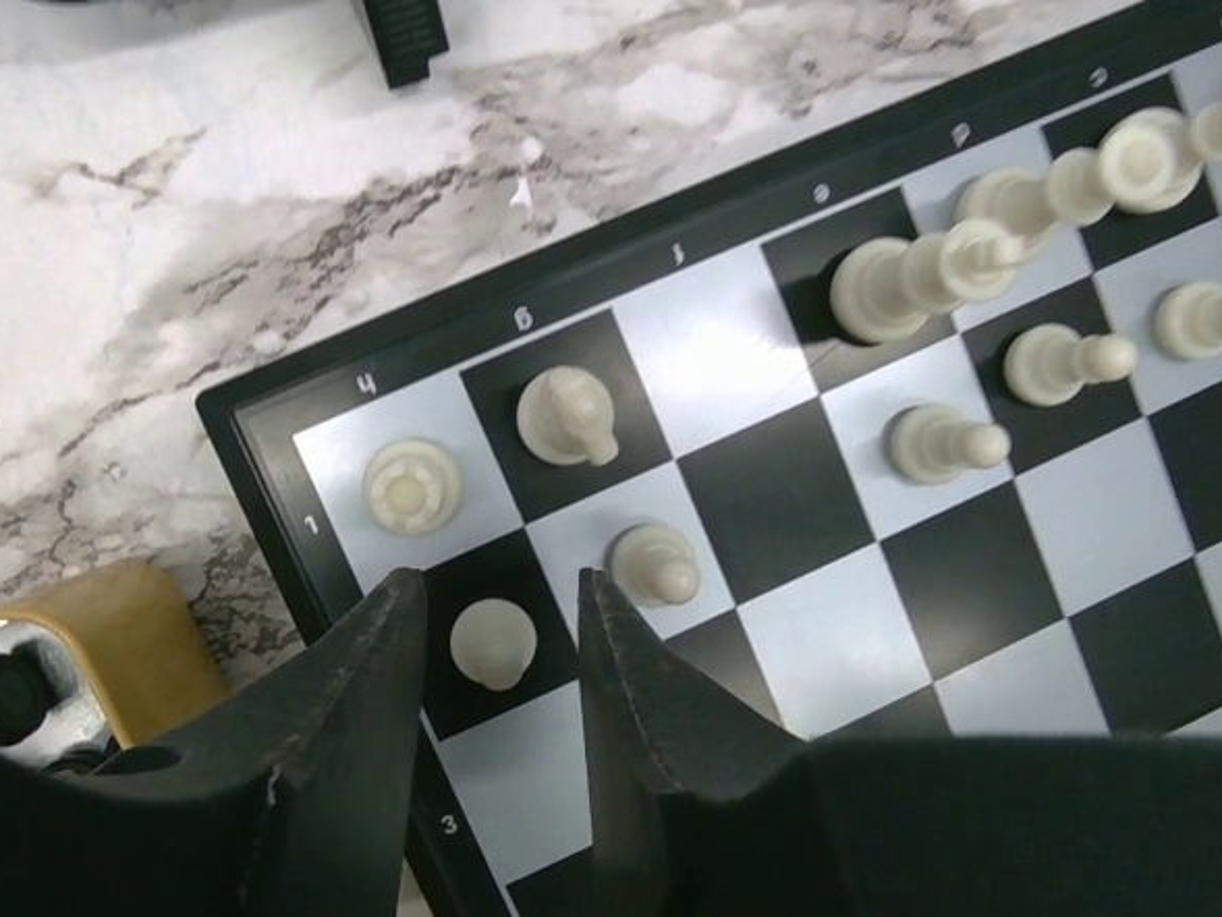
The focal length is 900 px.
the wooden box at (x=123, y=613) depth (from camera)	15.2 cm
width of the white pawn at (x=492, y=642) in scene	1.7 cm
